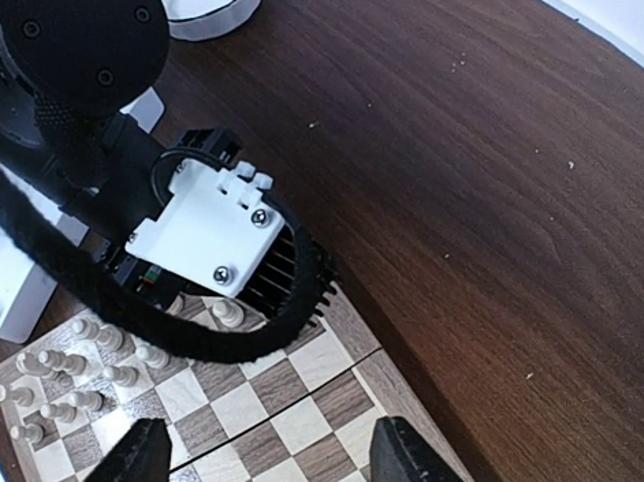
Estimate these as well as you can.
### How far away from the viewer does the board seen at [270, 403] sit? Round it.
It's about 28cm away.

